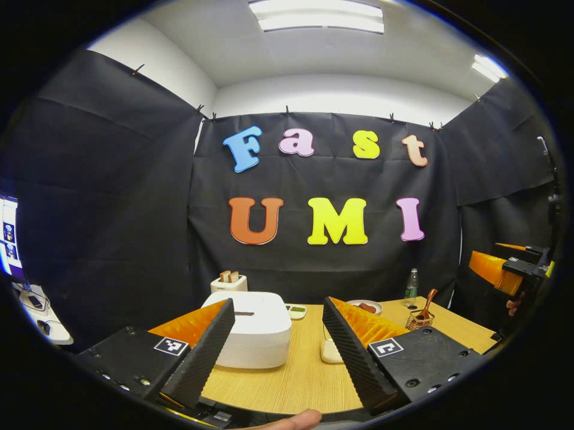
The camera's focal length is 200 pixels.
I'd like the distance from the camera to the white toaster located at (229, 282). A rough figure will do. 0.75 meters.
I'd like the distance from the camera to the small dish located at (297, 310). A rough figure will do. 0.76 meters.
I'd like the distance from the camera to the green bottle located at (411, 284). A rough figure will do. 0.68 meters.
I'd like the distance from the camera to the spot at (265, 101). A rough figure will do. 1.72 meters.
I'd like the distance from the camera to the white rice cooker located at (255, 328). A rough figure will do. 0.32 meters.
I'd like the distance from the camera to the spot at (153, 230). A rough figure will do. 0.79 meters.
